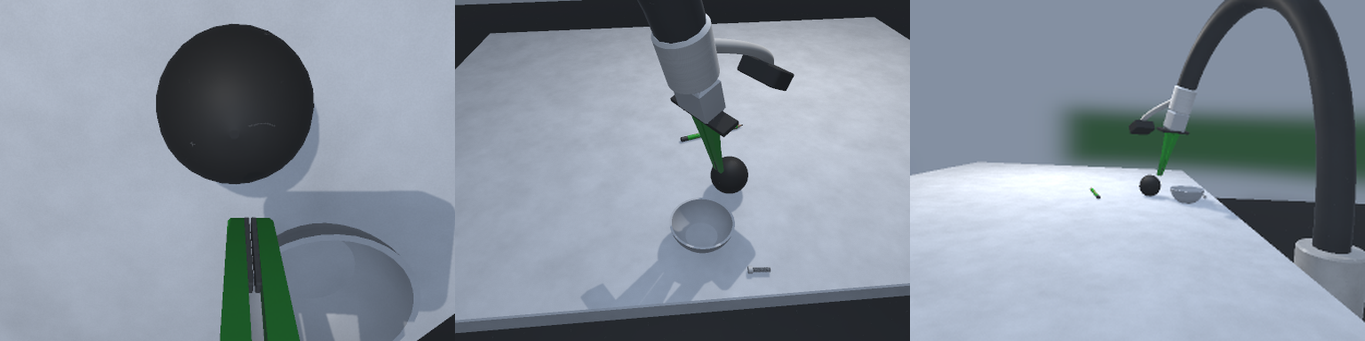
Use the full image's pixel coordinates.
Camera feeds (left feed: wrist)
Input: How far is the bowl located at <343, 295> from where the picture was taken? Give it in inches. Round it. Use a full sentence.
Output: In camera coordinates, the bowl located at <343, 295> has a depth of 8 in.
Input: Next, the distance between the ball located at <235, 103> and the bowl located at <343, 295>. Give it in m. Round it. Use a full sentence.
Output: The real-world distance between the ball located at <235, 103> and the bowl located at <343, 295> is approximately 0.14 m.
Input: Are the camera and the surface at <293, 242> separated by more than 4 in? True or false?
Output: true
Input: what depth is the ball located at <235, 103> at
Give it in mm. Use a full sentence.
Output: From the lens, the ball located at <235, 103> is about 114 mm away.
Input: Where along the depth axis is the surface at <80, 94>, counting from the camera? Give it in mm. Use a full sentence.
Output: The surface at <80, 94> lies at roughly 170 mm from the camera.
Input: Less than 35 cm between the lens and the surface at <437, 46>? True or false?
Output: true
